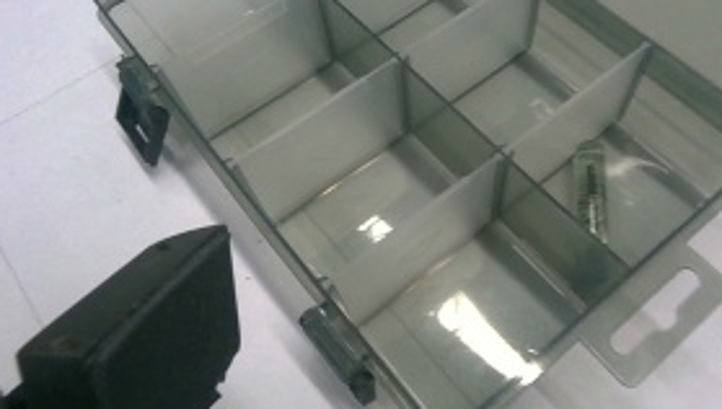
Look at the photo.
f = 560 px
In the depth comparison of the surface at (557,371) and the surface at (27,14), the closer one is the surface at (557,371).
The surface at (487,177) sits 16.2 centimetres from the camera.
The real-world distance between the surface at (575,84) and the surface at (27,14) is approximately 24.3 centimetres.
